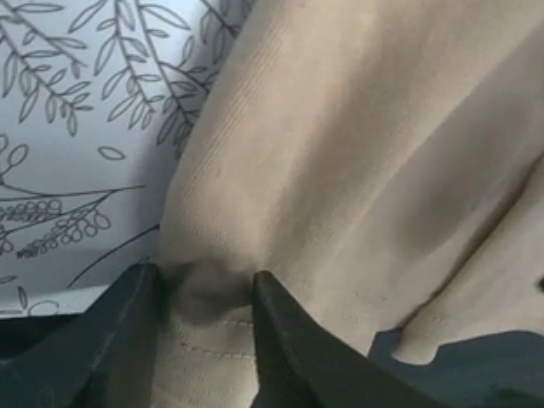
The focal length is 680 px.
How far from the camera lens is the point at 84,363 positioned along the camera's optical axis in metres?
0.09

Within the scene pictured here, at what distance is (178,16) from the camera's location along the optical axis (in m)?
0.11

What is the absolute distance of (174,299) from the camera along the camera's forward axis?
0.15 m

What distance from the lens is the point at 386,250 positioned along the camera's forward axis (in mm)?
183

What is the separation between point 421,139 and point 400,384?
0.08 meters

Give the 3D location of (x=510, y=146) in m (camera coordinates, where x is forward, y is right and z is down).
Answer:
(0.178, 0.060, -0.014)

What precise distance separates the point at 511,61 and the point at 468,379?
0.609ft

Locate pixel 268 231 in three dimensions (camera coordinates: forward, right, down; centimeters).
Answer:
(14.7, -0.1, 0.6)

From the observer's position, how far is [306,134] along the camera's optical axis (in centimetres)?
13.6

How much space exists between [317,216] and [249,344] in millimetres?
35

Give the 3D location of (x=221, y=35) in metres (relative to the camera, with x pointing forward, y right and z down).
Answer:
(0.118, -0.009, -0.029)

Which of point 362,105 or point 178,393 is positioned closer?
point 362,105

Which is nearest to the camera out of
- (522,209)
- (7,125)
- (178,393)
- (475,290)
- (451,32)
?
(7,125)

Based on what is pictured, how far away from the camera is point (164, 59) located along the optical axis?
4.58 inches

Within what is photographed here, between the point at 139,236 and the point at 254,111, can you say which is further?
the point at 139,236

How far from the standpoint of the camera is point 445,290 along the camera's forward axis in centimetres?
21.5

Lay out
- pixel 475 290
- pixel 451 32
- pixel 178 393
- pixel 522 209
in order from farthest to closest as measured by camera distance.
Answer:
pixel 475 290 → pixel 522 209 → pixel 178 393 → pixel 451 32

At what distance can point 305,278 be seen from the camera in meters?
0.16

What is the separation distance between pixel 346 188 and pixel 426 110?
0.02m

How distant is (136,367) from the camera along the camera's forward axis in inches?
4.47

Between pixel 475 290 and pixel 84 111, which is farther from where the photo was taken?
pixel 475 290

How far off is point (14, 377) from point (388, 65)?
90 mm
